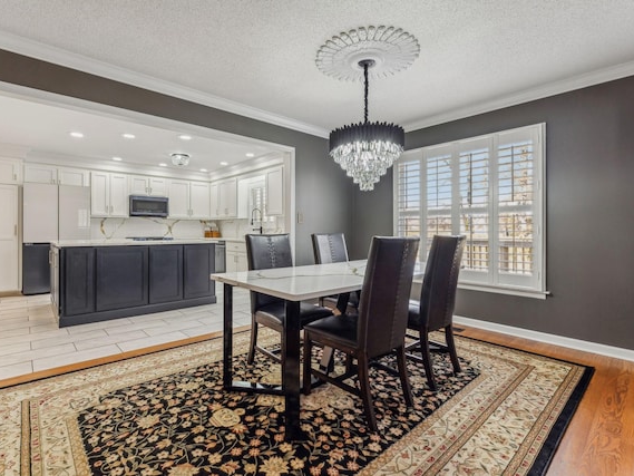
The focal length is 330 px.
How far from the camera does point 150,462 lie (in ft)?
4.85

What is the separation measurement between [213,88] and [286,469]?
10.3 feet

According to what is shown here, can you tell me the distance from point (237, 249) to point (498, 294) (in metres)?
4.82

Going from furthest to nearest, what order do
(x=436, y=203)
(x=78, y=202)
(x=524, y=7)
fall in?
(x=78, y=202), (x=436, y=203), (x=524, y=7)

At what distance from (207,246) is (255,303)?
244cm

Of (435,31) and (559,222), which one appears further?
(559,222)

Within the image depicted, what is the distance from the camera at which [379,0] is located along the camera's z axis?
2.00 meters

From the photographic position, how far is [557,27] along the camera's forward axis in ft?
7.56

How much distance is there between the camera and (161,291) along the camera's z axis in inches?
167

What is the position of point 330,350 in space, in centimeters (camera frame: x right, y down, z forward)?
(9, 79, 234)

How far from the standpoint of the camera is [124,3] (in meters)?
2.00

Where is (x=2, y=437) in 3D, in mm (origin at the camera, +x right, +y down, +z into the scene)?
(-1586, 1006, 1618)

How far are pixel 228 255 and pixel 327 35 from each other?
5.52m

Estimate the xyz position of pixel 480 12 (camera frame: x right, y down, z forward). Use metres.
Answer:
(1.03, -1.42, 2.13)

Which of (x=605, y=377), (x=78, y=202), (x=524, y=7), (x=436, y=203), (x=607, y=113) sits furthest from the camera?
(x=78, y=202)

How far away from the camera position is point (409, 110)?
3.87 meters

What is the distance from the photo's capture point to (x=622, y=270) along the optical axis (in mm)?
2895

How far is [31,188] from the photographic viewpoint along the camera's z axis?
523 cm

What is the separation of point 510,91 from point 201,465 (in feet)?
12.9

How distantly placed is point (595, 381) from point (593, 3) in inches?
96.8

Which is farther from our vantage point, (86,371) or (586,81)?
(586,81)

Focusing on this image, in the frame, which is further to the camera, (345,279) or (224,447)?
(345,279)

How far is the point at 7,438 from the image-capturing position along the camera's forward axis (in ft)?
5.29
